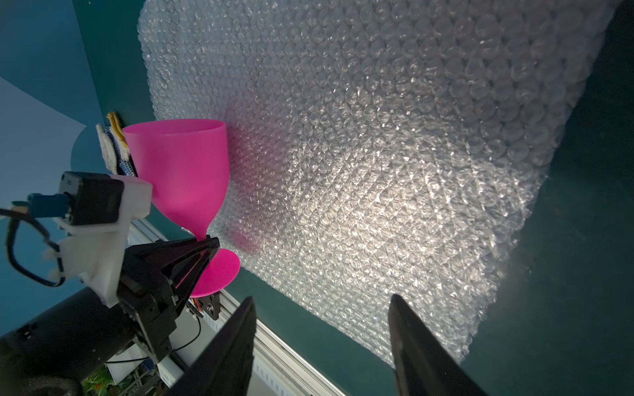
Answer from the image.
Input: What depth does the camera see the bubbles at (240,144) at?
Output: 237 mm.
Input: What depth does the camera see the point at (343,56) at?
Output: 155 mm.
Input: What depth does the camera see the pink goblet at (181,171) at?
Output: 187 mm.
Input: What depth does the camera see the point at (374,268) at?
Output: 191 mm.
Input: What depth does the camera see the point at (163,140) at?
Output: 175 mm.
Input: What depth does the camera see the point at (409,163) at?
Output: 152 mm.
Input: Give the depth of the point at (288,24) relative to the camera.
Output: 170 mm.
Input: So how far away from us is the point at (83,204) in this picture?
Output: 151 mm.
